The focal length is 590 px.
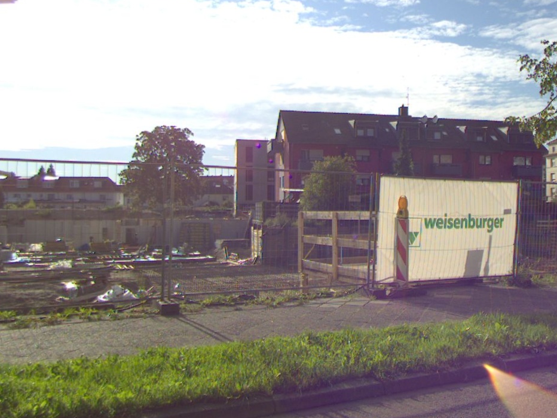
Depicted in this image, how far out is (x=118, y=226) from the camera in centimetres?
6557

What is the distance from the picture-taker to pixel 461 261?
1063cm

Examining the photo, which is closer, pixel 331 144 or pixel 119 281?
pixel 119 281

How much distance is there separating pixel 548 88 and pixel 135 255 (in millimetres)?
45528

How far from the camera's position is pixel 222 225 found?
218ft

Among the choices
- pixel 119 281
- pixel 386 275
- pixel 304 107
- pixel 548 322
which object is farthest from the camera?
pixel 304 107

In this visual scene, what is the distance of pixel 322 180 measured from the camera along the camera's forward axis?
50.8 m

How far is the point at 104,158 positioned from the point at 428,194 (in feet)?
17.9

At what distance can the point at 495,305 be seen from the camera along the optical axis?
8532mm

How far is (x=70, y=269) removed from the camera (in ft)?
102

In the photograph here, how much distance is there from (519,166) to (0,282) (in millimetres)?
62532

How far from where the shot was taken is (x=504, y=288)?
10.2 m

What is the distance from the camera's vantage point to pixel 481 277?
1136 centimetres

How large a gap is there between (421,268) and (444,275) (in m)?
0.58

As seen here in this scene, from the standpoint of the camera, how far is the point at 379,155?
230ft

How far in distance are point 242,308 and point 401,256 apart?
295cm

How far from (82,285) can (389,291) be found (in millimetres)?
22165

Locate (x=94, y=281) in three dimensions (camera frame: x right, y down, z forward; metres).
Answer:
(-8.72, 3.32, 28.99)

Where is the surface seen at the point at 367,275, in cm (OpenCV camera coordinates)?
(160, 113, 1035)

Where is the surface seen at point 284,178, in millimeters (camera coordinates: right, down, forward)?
(791, -3503, 70236)

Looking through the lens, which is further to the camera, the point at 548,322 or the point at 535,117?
the point at 535,117

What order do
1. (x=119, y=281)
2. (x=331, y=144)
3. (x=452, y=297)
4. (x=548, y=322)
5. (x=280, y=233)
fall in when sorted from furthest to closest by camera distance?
(x=331, y=144), (x=280, y=233), (x=119, y=281), (x=452, y=297), (x=548, y=322)
